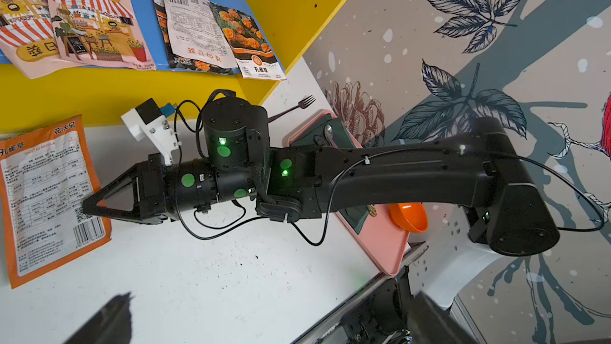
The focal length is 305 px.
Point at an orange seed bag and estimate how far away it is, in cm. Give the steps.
Location: (49, 197)
Edge pixels: (27, 133), (63, 265)
Size in the image = √((63 − 27)² + (265 − 133)²) = 137 px
Physical size ≈ 17.8 cm
Depth = focal length × physical size / size in the image = 305 × 17.8 / 137 = 39.6 cm
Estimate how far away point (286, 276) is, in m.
0.544
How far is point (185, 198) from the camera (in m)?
0.353
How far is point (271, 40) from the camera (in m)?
0.648
